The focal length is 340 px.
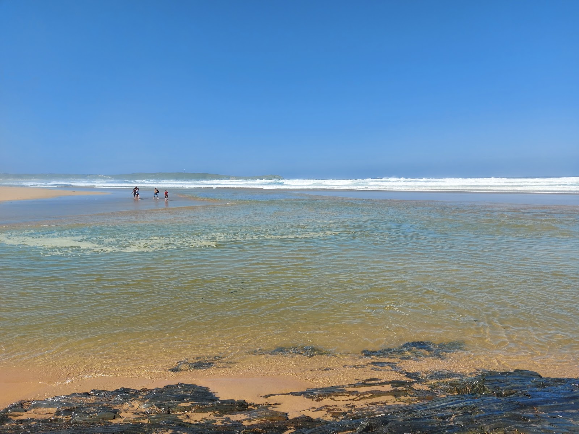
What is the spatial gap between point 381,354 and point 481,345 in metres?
1.32

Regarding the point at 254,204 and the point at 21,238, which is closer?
the point at 21,238

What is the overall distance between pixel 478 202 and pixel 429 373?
23.6m

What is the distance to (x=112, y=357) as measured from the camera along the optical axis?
3.89m

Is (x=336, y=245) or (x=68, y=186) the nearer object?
(x=336, y=245)

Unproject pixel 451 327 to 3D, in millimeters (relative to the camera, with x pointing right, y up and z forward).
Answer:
(2238, -1524, 4672)

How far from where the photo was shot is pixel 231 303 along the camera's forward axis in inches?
218

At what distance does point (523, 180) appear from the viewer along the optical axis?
156 feet

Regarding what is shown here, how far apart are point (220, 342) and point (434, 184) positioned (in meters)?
46.9

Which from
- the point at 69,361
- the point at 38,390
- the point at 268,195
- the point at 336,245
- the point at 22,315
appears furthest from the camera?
the point at 268,195

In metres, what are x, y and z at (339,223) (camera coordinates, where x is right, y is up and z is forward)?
(2.12, -0.27, 14.41)

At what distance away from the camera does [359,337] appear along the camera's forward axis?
4410mm

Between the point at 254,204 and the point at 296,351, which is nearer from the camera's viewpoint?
the point at 296,351

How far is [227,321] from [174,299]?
1.34 metres

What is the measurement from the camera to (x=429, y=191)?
37906 mm

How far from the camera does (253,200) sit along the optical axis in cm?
2844

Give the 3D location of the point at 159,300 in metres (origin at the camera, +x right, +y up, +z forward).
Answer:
(-2.17, -1.39, 5.66)

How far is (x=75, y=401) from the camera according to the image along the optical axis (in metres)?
2.90

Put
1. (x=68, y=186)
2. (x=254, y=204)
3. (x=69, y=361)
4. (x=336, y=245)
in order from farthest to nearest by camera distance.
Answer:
(x=68, y=186)
(x=254, y=204)
(x=336, y=245)
(x=69, y=361)

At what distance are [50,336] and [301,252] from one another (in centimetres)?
572

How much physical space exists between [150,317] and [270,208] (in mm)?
16855

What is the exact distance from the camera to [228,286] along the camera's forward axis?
635 cm

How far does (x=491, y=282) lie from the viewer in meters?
6.41
